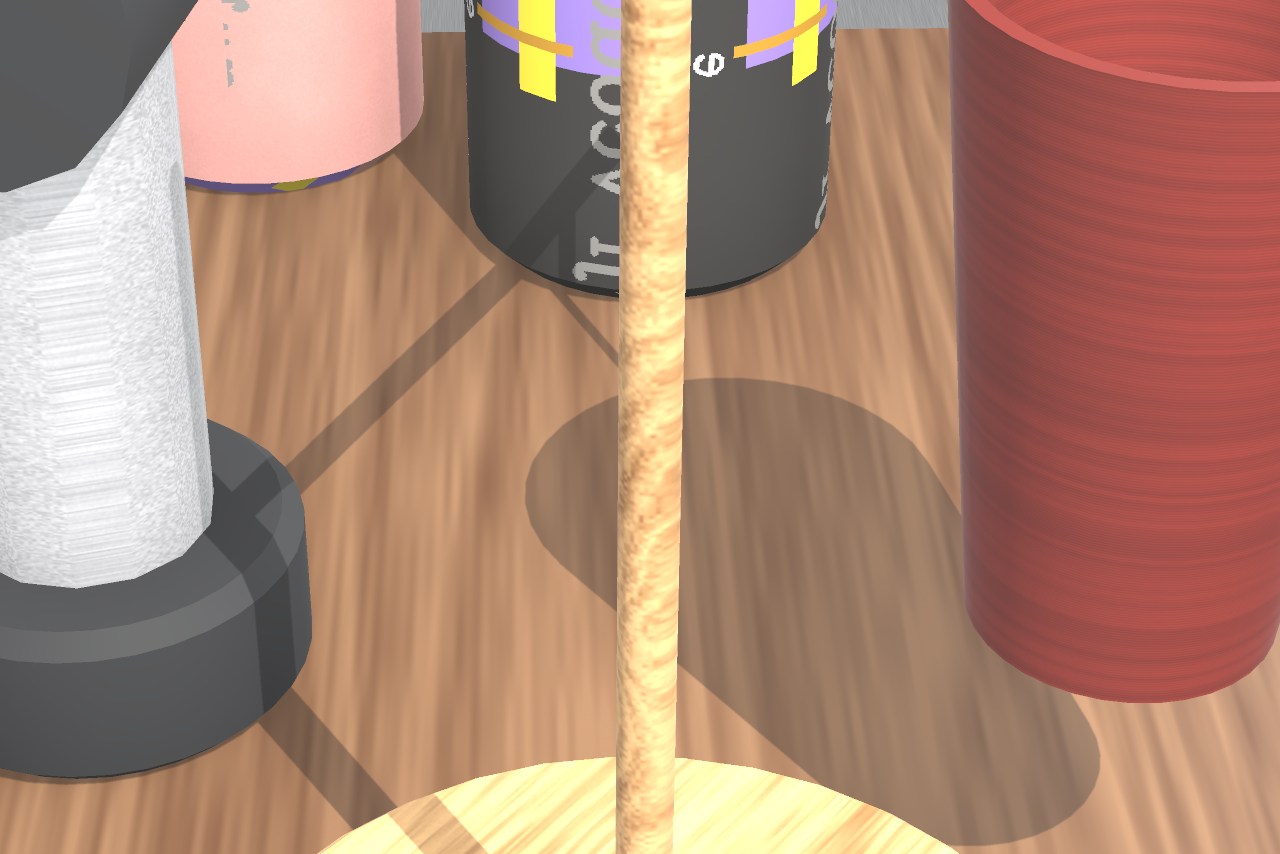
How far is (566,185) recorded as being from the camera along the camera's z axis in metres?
0.652

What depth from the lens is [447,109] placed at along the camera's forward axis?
748 millimetres

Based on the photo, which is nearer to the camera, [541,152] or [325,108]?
[541,152]

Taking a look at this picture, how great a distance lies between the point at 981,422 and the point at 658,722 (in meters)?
0.071

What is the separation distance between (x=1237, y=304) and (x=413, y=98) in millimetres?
360

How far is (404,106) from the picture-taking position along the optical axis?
0.718 meters

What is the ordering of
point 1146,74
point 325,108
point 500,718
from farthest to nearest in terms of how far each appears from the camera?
point 325,108, point 500,718, point 1146,74

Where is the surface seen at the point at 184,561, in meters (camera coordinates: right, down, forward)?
(-0.085, 0.025, 0.528)

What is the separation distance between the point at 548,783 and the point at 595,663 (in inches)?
2.11

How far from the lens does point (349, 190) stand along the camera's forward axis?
2.337 feet

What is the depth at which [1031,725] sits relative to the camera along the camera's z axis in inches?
21.46

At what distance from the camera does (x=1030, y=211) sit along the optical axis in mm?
401

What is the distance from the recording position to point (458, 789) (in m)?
0.508

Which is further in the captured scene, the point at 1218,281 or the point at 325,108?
the point at 325,108

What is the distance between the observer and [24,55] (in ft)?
1.464

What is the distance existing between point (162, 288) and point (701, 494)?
150mm

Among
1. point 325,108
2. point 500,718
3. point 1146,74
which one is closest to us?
point 1146,74

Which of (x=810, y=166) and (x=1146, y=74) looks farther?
(x=810, y=166)

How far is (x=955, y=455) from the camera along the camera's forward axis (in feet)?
2.032

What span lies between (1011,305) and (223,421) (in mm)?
259

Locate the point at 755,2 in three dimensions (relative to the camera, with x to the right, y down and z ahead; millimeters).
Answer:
(26, -94, 628)

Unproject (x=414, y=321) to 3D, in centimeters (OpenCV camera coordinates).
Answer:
(-5.3, -2.5, 66.2)

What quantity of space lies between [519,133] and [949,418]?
0.119 meters
